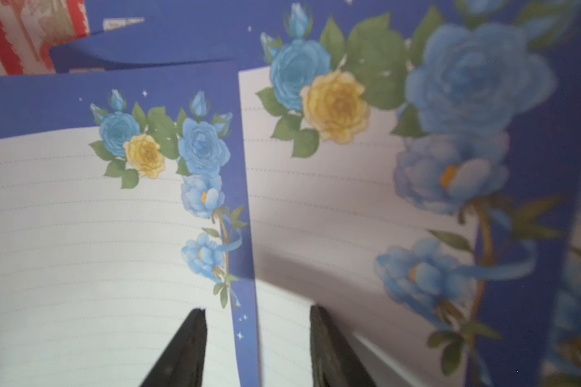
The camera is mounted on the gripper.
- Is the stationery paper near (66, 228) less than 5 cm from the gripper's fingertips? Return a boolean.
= False
